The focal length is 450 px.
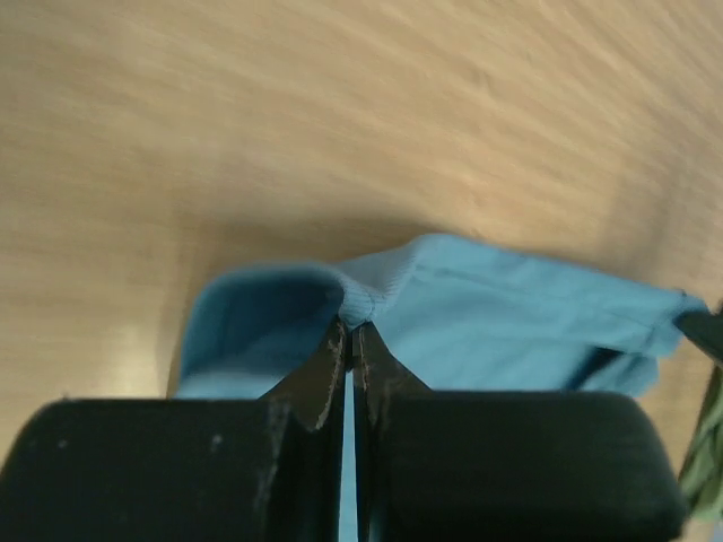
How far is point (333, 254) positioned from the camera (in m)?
0.22

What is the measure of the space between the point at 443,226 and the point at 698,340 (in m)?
0.20

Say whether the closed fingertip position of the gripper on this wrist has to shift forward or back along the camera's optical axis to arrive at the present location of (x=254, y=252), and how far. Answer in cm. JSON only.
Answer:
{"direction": "forward", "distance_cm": 4.5}

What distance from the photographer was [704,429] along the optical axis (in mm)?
499

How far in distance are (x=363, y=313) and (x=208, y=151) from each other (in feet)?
0.30

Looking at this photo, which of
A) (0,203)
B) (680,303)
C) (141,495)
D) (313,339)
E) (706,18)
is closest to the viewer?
(141,495)

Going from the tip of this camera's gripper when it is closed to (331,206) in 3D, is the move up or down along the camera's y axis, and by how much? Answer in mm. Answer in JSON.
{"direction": "up", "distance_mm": 50}

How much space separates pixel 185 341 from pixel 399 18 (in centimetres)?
17.7

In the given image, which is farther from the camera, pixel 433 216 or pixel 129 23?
pixel 433 216

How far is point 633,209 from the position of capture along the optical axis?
345mm

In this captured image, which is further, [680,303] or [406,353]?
[680,303]

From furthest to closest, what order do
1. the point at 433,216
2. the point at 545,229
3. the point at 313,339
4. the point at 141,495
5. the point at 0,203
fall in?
the point at 545,229
the point at 433,216
the point at 313,339
the point at 0,203
the point at 141,495

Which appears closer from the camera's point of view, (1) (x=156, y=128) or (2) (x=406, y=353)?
(1) (x=156, y=128)

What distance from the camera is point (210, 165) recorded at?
0.18 meters

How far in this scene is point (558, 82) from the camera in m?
0.28

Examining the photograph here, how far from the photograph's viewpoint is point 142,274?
17.3 centimetres

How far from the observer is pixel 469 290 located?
26.2cm

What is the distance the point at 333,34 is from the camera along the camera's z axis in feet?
0.64

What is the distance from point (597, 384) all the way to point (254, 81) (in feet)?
1.06

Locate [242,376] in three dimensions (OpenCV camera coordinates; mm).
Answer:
(-53, 46, 195)

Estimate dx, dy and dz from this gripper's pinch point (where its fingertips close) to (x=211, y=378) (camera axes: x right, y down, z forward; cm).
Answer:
(-6.2, 2.8, 4.3)

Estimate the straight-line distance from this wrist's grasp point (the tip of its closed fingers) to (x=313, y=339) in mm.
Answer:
59

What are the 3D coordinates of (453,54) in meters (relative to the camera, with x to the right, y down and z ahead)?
(0.047, -0.114, 0.229)

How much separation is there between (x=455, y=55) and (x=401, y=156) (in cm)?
6.2

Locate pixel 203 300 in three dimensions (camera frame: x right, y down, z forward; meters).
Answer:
(-0.066, 0.011, 0.185)

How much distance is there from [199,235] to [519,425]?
170mm

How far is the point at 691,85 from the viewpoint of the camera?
1.167 feet
